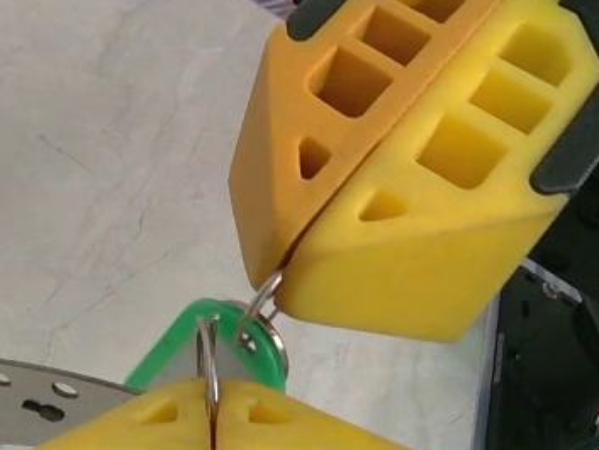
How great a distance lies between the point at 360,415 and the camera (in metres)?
0.410

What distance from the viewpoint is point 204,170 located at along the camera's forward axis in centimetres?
46.4

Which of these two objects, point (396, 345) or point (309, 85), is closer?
point (309, 85)

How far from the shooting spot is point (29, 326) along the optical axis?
335 millimetres

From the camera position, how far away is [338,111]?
0.098 m

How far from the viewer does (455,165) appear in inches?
4.03

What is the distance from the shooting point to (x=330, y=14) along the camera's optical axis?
10.6 cm

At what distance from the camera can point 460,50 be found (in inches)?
4.14

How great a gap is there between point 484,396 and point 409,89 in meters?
0.403

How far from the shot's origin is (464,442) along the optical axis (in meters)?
0.437

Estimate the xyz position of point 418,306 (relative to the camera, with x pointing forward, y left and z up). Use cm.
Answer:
(10.4, -1.7, -1.2)

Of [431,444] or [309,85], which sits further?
[431,444]

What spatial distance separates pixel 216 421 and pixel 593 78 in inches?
2.93

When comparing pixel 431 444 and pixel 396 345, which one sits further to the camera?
pixel 396 345

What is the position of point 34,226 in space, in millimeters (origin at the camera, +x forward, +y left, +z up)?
(370, 153, -1)

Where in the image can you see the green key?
(170, 352)

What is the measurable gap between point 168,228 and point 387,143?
1.102 ft

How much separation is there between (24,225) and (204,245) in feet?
0.371
